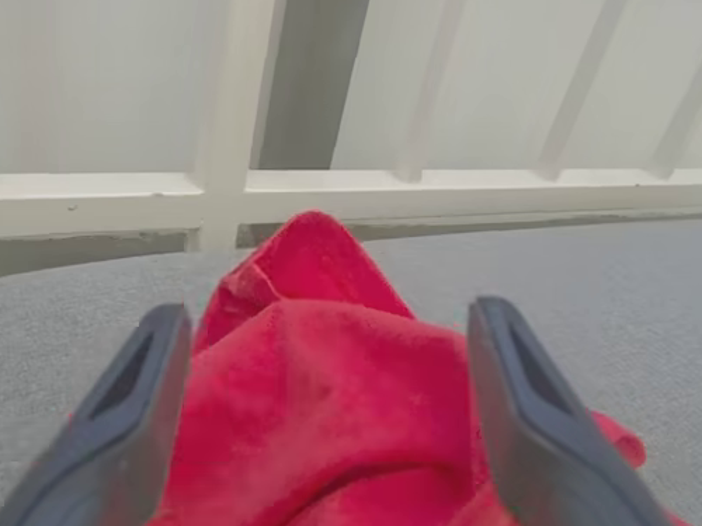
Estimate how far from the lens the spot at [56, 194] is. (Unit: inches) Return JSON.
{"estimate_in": 22}

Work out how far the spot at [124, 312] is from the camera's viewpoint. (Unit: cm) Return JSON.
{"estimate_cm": 31}

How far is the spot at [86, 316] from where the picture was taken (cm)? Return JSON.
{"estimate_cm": 30}

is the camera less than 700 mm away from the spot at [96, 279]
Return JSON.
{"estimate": true}

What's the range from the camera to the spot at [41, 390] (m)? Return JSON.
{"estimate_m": 0.27}

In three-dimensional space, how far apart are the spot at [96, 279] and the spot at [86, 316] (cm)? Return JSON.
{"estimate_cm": 3}

